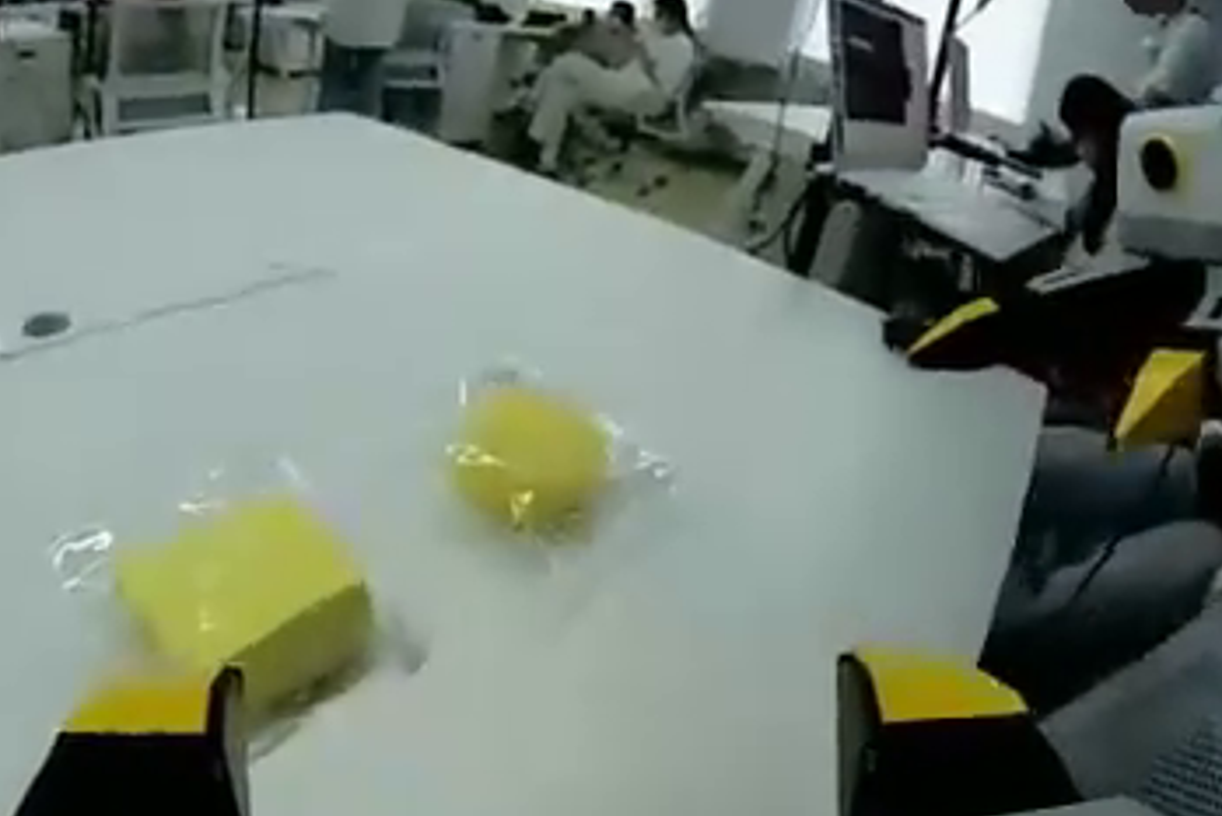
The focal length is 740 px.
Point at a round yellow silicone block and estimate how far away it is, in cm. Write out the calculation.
Pixel: (533, 450)
Edges: (461, 430), (599, 490)
Size in pixels = sqrt((599 - 461)^2 + (490 - 430)^2) = 150 px
Physical size: about 7.9 cm
Distance from the camera = focal length * physical size / size in pixels = 740 * 7.9 / 150 = 39.0 cm
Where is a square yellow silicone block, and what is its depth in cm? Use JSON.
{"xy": [260, 590], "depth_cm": 25.7}
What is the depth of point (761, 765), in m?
0.26
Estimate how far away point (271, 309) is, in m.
0.55
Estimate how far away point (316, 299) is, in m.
0.58
